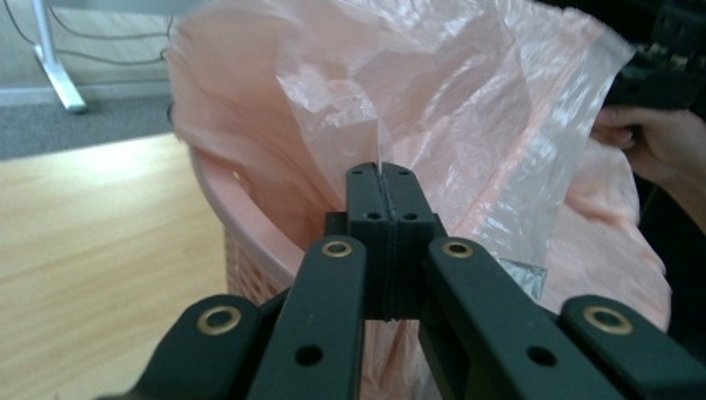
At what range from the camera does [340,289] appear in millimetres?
65

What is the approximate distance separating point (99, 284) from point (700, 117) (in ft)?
1.84

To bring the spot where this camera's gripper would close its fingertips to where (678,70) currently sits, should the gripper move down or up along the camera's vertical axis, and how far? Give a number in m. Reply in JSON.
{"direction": "up", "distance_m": 0.103}

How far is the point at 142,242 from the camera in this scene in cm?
39.2

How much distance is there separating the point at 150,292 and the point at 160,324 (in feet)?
0.12

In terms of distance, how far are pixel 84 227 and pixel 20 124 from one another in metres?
1.29

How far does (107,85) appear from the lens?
62.80 inches

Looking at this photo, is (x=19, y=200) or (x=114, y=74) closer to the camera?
(x=19, y=200)

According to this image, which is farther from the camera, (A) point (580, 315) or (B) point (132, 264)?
(B) point (132, 264)

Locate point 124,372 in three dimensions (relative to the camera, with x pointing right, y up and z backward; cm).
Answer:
(-19.1, -14.3, -29.8)

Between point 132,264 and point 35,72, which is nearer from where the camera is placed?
point 132,264

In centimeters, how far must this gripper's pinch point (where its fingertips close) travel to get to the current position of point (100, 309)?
33.9

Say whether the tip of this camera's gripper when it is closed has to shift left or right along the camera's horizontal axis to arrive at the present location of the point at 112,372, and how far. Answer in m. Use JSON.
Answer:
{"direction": "left", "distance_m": 0.208}

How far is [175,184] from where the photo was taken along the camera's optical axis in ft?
1.54

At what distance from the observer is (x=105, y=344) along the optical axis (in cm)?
30.9

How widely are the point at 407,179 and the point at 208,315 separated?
0.245 ft

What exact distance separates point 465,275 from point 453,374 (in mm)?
19

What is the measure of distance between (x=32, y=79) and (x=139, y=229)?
5.180ft

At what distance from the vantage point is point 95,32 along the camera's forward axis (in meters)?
1.88

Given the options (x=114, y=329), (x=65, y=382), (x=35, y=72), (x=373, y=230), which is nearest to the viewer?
(x=373, y=230)

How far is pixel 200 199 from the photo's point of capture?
46.5 centimetres

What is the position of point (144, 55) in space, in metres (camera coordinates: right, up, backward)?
(-1.086, 0.750, -1.865)

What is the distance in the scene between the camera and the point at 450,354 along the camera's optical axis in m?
0.07

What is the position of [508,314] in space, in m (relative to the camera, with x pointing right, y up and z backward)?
(0.026, -0.019, -0.059)

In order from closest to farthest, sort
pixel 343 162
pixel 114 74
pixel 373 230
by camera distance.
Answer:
pixel 373 230 → pixel 343 162 → pixel 114 74

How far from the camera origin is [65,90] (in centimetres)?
141.8

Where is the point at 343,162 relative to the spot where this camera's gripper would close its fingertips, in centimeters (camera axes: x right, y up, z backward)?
(-1.3, 1.7, -3.1)
